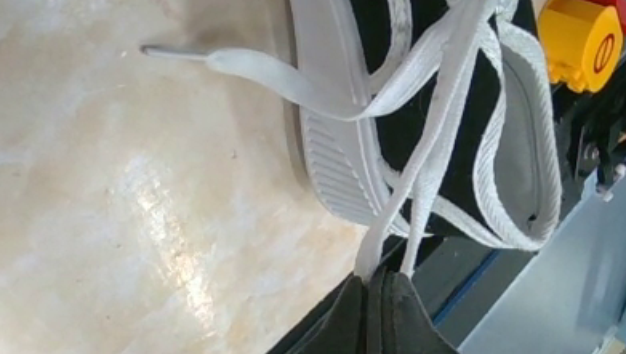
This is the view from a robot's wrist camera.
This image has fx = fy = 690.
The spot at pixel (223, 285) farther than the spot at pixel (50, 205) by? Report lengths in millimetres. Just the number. 70
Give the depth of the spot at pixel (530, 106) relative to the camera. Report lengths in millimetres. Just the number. 231
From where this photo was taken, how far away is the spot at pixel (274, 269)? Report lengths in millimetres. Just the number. 288
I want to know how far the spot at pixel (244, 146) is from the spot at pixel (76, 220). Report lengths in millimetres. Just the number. 63
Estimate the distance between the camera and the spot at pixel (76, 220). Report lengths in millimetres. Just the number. 206
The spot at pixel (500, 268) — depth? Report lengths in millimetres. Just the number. 477
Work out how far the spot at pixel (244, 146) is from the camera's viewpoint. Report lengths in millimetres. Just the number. 245
